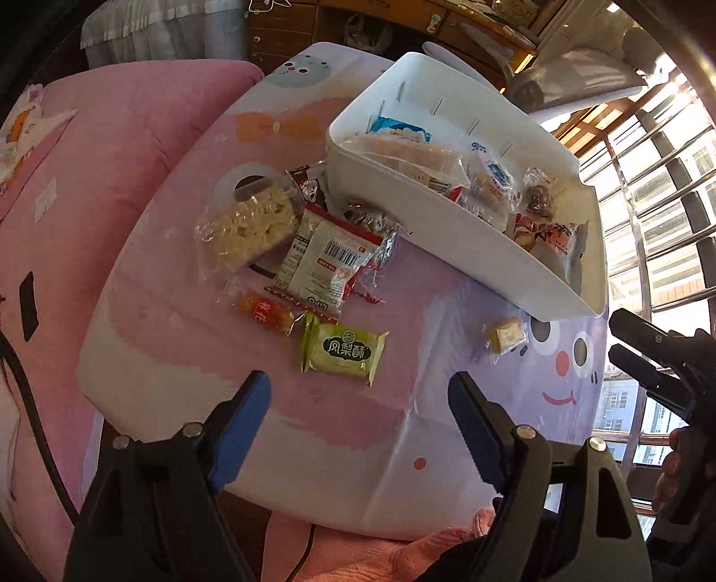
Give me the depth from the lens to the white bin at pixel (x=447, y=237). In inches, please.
8.8 in.

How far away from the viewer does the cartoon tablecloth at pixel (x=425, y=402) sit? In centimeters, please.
23.6 cm.

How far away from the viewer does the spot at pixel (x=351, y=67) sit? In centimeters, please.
32.7 cm.

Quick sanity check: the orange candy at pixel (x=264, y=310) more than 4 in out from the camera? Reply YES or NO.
YES.

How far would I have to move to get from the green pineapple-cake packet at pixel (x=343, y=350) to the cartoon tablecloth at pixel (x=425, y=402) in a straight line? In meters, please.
0.092 m.

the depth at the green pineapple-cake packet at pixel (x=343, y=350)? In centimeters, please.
21.7 cm.

